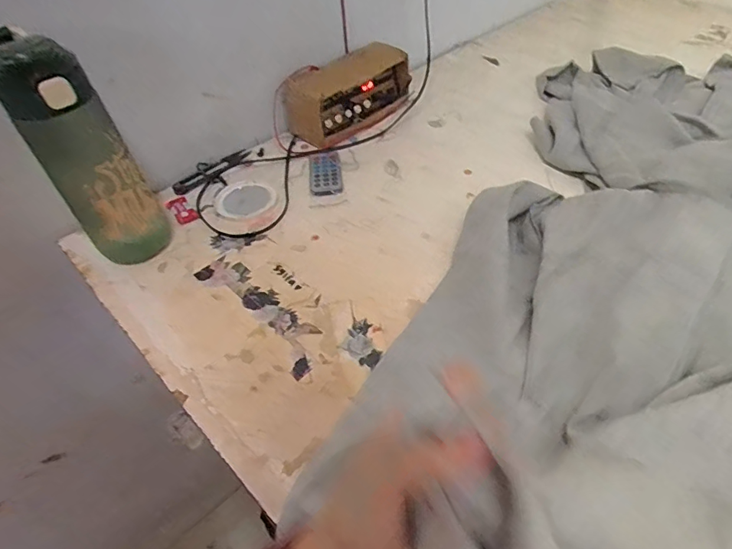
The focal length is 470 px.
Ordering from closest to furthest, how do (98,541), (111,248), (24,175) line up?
1. (24,175)
2. (111,248)
3. (98,541)

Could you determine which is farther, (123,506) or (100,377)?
(123,506)

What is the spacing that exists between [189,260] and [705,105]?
66.6 centimetres

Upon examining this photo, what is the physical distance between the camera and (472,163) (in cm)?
61.8

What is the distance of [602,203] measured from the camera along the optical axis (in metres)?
0.428

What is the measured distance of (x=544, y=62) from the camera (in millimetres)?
778

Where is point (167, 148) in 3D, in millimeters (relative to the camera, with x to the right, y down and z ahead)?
(-254, -163, 631)

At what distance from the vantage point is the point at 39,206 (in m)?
0.507

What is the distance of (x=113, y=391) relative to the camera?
733mm

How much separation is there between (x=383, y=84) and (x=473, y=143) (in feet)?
0.534

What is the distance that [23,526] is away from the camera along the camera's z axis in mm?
727

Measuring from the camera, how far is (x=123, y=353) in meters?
0.715

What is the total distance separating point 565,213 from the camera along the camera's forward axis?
0.441 meters

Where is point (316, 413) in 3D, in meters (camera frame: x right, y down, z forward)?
(-0.040, 0.115, 0.390)

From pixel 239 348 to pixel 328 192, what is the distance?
23.5 cm

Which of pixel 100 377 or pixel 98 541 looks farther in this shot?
pixel 98 541

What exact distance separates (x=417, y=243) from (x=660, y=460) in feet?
1.039

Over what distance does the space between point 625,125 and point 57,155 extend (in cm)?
63.1

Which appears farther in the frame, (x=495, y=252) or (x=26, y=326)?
(x=26, y=326)

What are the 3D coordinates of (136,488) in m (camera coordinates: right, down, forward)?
(-0.381, 0.358, 0.816)

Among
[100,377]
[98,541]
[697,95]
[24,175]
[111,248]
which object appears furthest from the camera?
[98,541]

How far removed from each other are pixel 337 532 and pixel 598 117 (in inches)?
23.39

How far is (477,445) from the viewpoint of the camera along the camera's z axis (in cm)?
19.4
